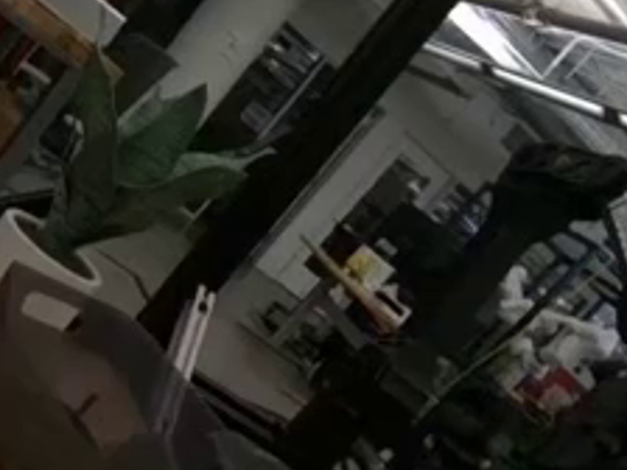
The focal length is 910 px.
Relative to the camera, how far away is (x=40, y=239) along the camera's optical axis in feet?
2.291

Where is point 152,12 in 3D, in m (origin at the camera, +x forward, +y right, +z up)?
(4.574, -0.813, 1.110)

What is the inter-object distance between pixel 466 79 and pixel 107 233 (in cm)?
409.9

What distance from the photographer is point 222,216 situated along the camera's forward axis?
829 millimetres

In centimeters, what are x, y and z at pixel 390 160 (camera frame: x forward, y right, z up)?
(433.1, 32.1, 32.8)

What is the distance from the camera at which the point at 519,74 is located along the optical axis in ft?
15.739

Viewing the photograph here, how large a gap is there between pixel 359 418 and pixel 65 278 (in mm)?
384

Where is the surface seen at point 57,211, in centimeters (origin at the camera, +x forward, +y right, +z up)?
(70.6, -20.4, 2.0)

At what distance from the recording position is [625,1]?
458.6 cm

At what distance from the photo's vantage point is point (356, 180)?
14.104ft

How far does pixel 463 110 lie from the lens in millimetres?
4456

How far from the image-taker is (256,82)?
467.5 cm

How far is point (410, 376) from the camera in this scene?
0.864m

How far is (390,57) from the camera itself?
2.704ft
